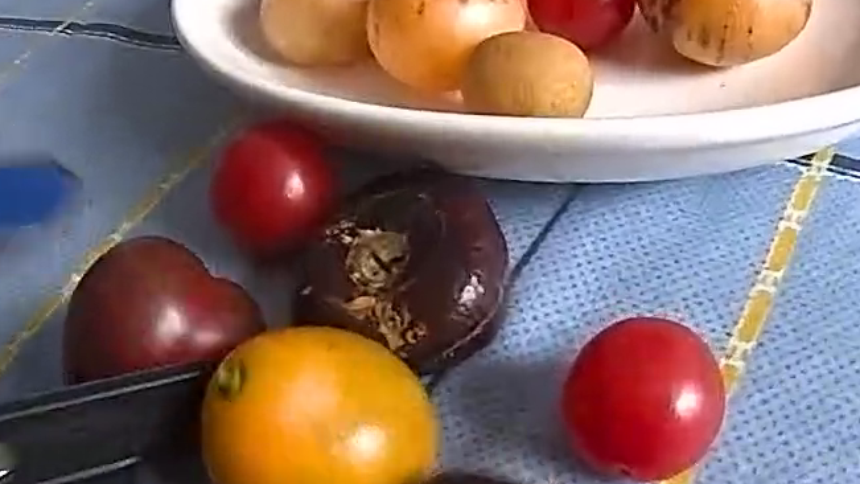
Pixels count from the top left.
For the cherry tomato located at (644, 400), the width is 0.03 m.
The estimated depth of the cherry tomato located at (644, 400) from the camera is 0.13 m.
